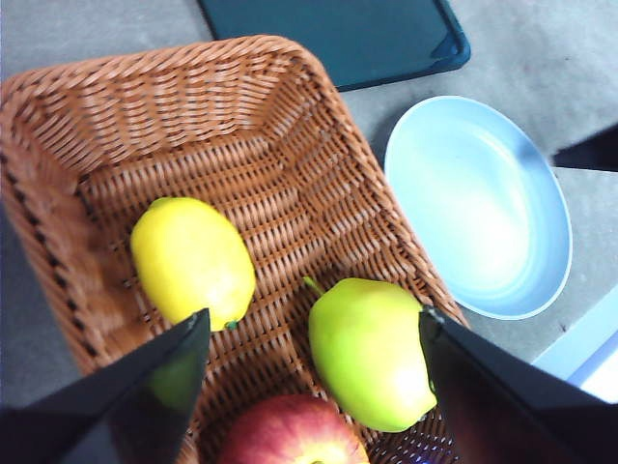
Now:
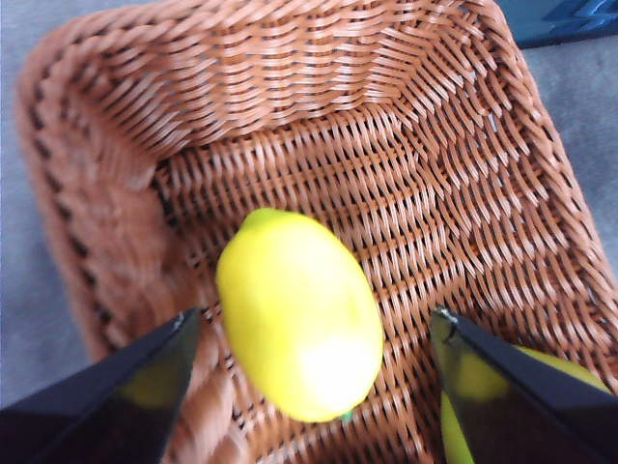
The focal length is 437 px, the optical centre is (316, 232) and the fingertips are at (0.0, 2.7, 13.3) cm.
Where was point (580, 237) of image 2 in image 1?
[386, 202]
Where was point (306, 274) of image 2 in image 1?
[194, 232]
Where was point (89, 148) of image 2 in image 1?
[31, 159]
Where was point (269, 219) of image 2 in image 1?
[167, 202]
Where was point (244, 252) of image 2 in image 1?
[149, 223]
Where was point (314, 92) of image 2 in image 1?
[196, 121]
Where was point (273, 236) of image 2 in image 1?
[169, 210]
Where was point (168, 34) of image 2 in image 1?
[83, 82]
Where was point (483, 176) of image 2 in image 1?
[324, 172]
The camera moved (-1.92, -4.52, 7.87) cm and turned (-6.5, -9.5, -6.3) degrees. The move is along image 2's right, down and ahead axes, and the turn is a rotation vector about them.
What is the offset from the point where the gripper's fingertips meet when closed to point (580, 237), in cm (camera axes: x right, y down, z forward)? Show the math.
Match in image 1: (386, 202)
Lens distortion: small
Corrected for the turn = (386, 202) rotated by (6.5, 9.5, 6.3) degrees = (470, 162)
Disparity in x = 470 − 580 = -110 px
Pixels from centre = 470 − 316 = 154 px
Depth = (focal length × move right − pixels from centre × move ahead) ÷ disparity = (437 × (-1.92) − 154 × 7.87) ÷ (-110) = (-839.04 − 1211.98) ÷ (-110) = -2051.02 ÷ (-110) = 18.6 cm
Right of the camera = (x − centre x) × depth ÷ focal length = (580 − 316) × 18.6 ÷ 437 = 11.2 cm
Down from the camera = (y − centre y) × depth ÷ focal length = (237 − 232) × 18.6 ÷ 437 = 0.2 cm
Offset = (right, down, depth) − fingertips = (11.2, 0.2, 18.6) − (0.0, 2.7, 13.3) = (11.2, -2.5, 5.3) cm
Is that point where the fingertips would close? no
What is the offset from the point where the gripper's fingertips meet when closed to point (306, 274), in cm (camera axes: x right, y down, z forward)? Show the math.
Match in image 1: (194, 232)
Lens distortion: small
Corrected for the turn = (194, 232) rotated by (6.5, 9.5, 6.3) degrees = (272, 174)
Disparity in y = 174 − 274 = -100 px
Pixels from centre = 174 − 232 = -58 px
Depth = (focal length × move down − pixels from centre × move ahead) ÷ disparity = (437 × (-4.52) − (-58) × 7.87) ÷ (-100) = (-1975.24 − (-456.46)) ÷ (-100) = -1518.78 ÷ (-100) = 15.2 cm
Right of the camera = (x − centre x) × depth ÷ focal length = (306 − 316) × 15.2 ÷ 437 = -0.3 cm
Down from the camera = (y − centre y) × depth ÷ focal length = (274 − 232) × 15.2 ÷ 437 = 1.5 cm
Offset = (right, down, depth) − fingertips = (-0.3, 1.5, 15.2) − (0.0, 2.7, 13.3) = (-0.3, -1.2, 1.9) cm
Is that point where the fingertips would close? no
